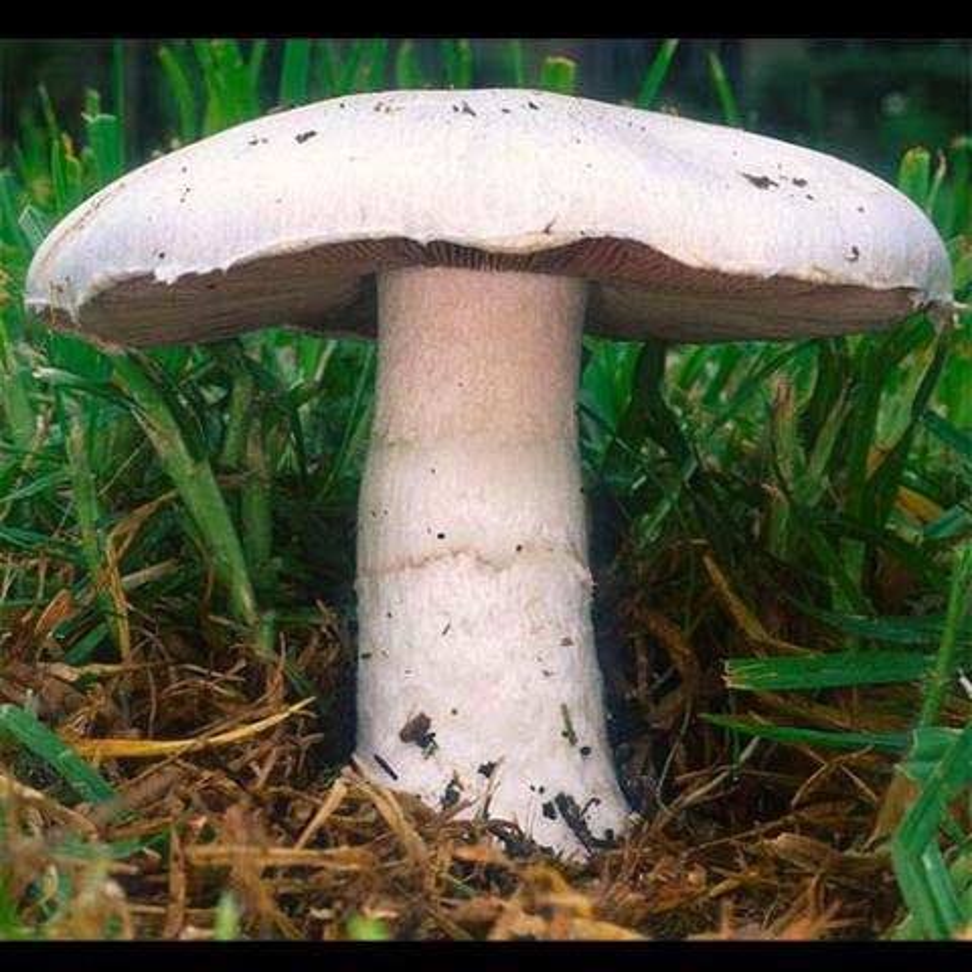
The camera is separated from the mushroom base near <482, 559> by 9.5 inches.
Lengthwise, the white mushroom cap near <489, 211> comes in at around 3.3 inches.
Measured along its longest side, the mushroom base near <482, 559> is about 2.3 inches.
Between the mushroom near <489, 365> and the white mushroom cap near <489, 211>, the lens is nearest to the white mushroom cap.
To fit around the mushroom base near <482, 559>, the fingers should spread 0.9 inches.
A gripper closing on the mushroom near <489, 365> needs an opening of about 3.8 inches.
